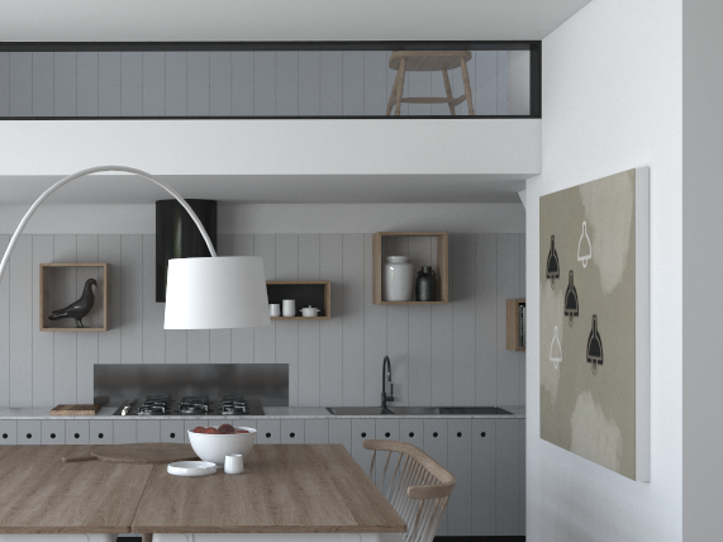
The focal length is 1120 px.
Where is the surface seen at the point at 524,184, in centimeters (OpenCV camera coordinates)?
(92, -49, 657)

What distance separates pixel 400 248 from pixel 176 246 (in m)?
1.58

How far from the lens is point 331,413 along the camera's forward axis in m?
7.26

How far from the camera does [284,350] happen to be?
7704 millimetres

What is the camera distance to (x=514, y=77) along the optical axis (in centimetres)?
606

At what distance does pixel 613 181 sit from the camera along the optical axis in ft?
15.6

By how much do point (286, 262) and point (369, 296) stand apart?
615 millimetres

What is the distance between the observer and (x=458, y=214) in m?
7.88

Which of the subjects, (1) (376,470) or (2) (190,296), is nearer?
(2) (190,296)

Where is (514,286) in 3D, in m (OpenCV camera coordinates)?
(1.04, 0.11, 7.91)

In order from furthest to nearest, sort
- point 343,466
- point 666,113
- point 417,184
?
point 417,184 > point 343,466 > point 666,113

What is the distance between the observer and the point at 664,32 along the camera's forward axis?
4412 millimetres

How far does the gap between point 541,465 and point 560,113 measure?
5.94 feet

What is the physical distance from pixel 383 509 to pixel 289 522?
41 centimetres

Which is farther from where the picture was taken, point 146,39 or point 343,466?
point 146,39

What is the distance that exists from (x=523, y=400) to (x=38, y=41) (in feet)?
13.6

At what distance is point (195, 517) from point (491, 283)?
14.3 feet

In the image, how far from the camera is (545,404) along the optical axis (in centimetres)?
571

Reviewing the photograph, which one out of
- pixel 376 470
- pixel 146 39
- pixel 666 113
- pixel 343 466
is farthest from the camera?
pixel 376 470

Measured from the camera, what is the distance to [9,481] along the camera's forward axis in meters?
4.50

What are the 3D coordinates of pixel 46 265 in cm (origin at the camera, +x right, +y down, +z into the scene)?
(-208, -4, 722)

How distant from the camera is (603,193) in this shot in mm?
4879

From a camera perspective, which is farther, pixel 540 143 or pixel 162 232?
pixel 162 232
